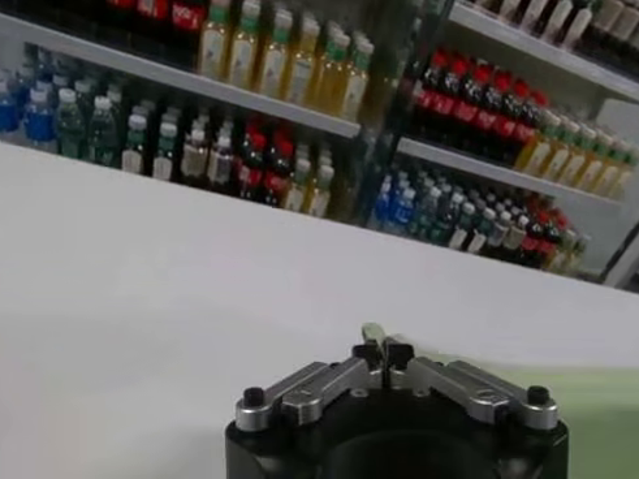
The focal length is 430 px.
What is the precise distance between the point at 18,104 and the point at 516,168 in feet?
4.494

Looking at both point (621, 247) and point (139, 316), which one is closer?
point (139, 316)

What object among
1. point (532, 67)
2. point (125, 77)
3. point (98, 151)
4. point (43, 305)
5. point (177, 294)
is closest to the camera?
point (43, 305)

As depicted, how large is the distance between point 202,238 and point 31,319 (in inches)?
5.89

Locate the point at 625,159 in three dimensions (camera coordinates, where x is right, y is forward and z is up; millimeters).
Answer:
(1010, 1333, 265)

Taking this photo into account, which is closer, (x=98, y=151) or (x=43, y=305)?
(x=43, y=305)

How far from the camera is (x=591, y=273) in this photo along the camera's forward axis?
58.48 inches

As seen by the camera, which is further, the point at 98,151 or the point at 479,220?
the point at 479,220

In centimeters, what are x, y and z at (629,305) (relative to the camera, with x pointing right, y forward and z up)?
(45.0, 58.3, -9.5)

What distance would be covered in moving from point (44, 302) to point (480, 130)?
1209 mm

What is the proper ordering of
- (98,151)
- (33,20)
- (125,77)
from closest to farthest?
(33,20) → (98,151) → (125,77)

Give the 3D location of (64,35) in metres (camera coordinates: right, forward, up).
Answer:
(-0.551, 0.982, 0.441)

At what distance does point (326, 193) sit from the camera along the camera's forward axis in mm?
1270

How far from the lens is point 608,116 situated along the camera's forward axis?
1.565 metres

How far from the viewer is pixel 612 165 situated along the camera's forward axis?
1.329 meters

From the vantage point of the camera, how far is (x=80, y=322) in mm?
288

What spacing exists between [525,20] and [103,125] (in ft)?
3.704

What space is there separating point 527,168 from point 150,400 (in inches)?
52.43

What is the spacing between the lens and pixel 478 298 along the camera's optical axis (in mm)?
467

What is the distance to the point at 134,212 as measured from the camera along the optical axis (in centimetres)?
39.9

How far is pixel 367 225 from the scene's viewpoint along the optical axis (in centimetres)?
132.4

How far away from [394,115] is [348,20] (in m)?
0.435

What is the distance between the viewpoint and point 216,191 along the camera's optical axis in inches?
48.73
